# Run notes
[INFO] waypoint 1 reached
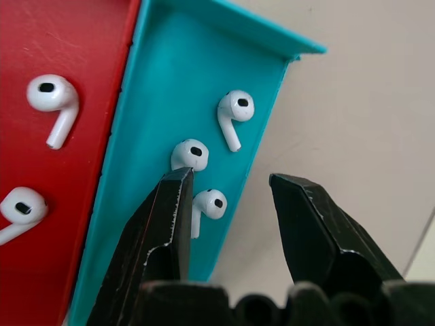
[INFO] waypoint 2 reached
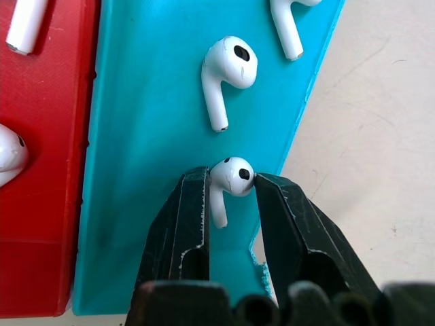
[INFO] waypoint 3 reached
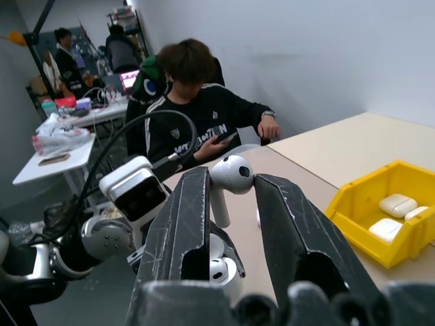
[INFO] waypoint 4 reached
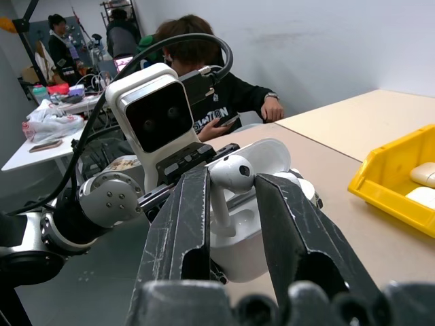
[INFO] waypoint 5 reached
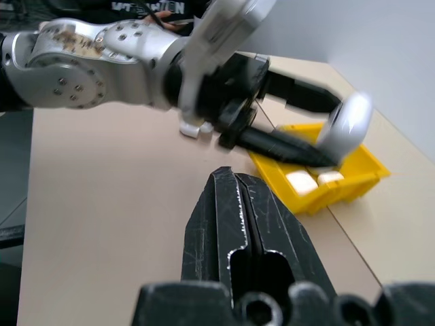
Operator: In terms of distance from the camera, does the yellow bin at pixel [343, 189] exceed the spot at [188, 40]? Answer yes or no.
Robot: yes
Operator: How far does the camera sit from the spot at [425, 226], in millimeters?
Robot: 448
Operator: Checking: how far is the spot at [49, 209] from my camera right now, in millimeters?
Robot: 288
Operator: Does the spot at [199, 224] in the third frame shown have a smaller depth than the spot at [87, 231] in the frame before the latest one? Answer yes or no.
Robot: yes
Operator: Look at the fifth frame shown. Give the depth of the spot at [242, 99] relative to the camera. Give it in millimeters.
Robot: 198
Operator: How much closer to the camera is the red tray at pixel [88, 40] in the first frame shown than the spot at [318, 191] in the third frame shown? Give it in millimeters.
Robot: 443
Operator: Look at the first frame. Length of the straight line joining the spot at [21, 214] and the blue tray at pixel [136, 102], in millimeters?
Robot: 70
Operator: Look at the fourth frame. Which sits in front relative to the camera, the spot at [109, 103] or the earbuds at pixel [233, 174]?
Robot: earbuds at pixel [233, 174]
